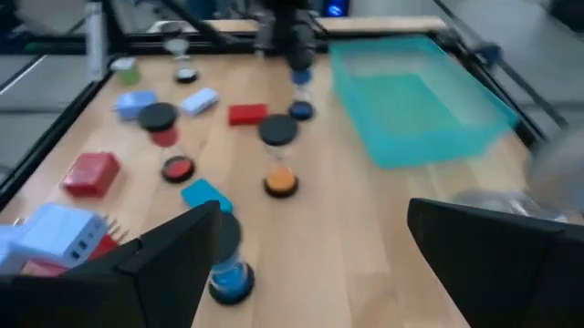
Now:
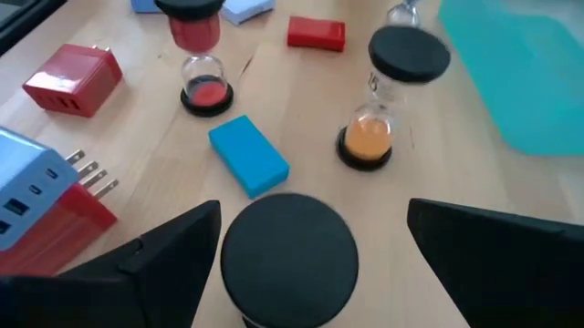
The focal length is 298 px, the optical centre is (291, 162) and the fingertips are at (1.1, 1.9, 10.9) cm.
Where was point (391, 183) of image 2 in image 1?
[300, 203]
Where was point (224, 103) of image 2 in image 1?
[188, 172]
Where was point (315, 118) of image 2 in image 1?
[249, 171]
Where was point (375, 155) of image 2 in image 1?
[286, 187]
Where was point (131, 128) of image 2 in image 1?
[131, 199]
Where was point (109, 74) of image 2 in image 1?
[112, 167]
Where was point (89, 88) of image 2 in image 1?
[101, 179]
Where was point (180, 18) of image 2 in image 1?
[153, 130]
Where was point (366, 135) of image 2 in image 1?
[277, 176]
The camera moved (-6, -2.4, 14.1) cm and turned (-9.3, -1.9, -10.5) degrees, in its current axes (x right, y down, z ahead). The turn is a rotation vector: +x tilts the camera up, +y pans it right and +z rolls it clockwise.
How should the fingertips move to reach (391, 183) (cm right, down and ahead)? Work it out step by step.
Same point in image 1: (300, 203)
Lens distortion: small
With the camera's turn undone = (300, 203) rotated by (9.3, 1.9, 10.5) degrees = (307, 157)
Disparity in x = 307 - 391 = -84 px
Pixels from centre = 307 - 291 = 16 px
Depth = (focal length * move right - pixels from centre * move ahead) / disparity = (298 * (-6) - 16 * 14.1) / (-84) = (-1788 - 225.6) / (-84) = -2013.6 / (-84) = 24.0 cm
Right of the camera = (x - centre x) * depth / focal length = (391 - 291) * 24.0 / 298 = 8.1 cm
Down from the camera = (y - centre y) * depth / focal length = (183 - 162) * 24.0 / 298 = 1.7 cm
Offset = (right, down, depth) - fingertips = (8.1, 1.7, 24.0) - (1.1, 1.9, 10.9) = (7.0, -0.2, 13.1) cm
Would the fingertips close on that exact spot? no
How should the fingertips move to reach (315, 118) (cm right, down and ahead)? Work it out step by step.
Same point in image 1: (249, 171)
Lens distortion: small
With the camera's turn undone = (249, 171) rotated by (9.3, 1.9, 10.5) degrees = (262, 116)
Disparity in x = 262 - 315 = -53 px
Pixels from centre = 262 - 291 = -29 px
Depth = (focal length * move right - pixels from centre * move ahead) / disparity = (298 * (-6) - (-29) * 14.1) / (-53) = (-1788 - (-408.9)) / (-53) = -1379.1 / (-53) = 26.0 cm
Right of the camera = (x - centre x) * depth / focal length = (315 - 291) * 26.0 / 298 = 2.1 cm
Down from the camera = (y - centre y) * depth / focal length = (118 - 162) * 26.0 / 298 = -3.8 cm
Offset = (right, down, depth) - fingertips = (2.1, -3.8, 26.0) - (1.1, 1.9, 10.9) = (1.0, -5.7, 15.1) cm
Would the fingertips close on that exact spot? no
